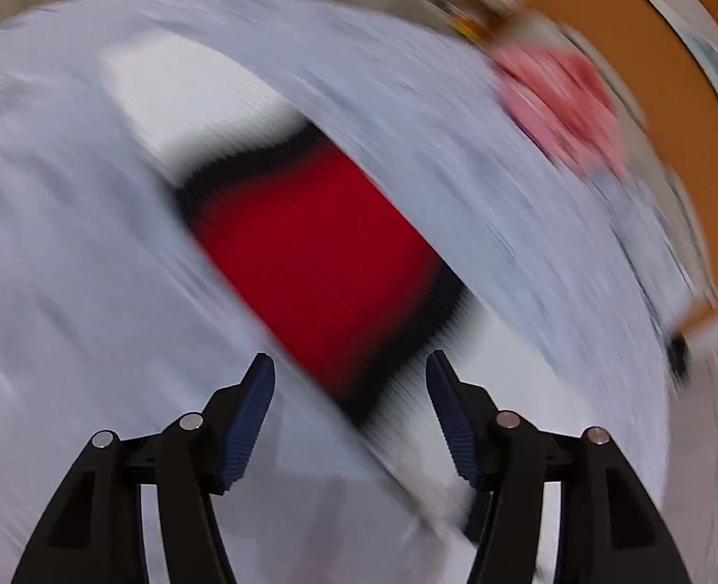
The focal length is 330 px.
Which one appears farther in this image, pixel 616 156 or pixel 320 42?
pixel 616 156

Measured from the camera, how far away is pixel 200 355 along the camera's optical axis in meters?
0.14

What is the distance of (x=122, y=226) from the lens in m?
0.13

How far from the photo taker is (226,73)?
0.21 meters

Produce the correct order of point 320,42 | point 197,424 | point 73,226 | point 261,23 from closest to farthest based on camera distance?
point 197,424 < point 73,226 < point 261,23 < point 320,42

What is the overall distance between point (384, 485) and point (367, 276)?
124mm

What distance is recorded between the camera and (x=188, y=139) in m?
0.17

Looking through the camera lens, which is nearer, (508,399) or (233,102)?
(233,102)

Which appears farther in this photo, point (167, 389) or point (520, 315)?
point (520, 315)

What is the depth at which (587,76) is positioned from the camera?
0.91 metres

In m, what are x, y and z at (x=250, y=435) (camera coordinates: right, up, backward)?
(-0.032, -0.043, -0.087)

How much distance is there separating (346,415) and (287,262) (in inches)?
3.42

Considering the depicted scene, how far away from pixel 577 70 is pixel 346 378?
5.091ft

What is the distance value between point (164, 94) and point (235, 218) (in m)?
0.12

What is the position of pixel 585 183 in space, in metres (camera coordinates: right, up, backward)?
(0.828, 0.379, -0.924)

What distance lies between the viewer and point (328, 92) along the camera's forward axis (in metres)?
0.27

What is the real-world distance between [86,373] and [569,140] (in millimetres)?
1283

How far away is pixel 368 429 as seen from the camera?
16.7 centimetres

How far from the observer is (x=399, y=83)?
1.186 ft

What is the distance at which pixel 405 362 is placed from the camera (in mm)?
193

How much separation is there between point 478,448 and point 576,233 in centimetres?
65.6

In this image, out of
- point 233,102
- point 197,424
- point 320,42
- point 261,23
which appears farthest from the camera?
point 320,42

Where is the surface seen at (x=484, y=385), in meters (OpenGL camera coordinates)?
(0.097, -0.072, -0.230)
